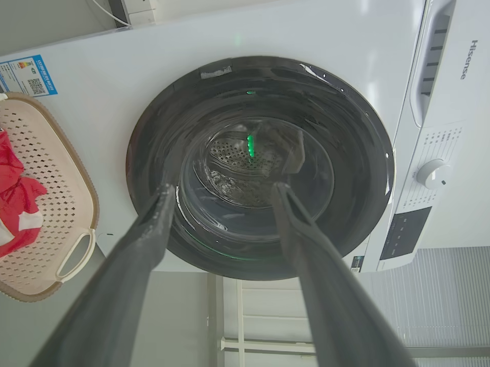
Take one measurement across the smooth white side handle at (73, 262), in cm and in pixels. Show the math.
True span: about 11.1 cm
Endpoints: (61, 282), (94, 232)
Span in pixels = sqrt((94 - 61)^2 + (282 - 232)^2) = 60 px
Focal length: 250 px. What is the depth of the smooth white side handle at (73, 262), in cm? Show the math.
Distance from the camera = focal length * true span / span in pixels = 250 * 11.1 / 60 = 46.2 cm
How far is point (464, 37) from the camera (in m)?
0.352
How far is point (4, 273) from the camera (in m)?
0.442
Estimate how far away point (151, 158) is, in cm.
47.9
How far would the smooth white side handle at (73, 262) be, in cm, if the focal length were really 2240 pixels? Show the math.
Distance from the camera = focal length * true span / span in pixels = 2240 * 11.1 / 60 = 414.4 cm
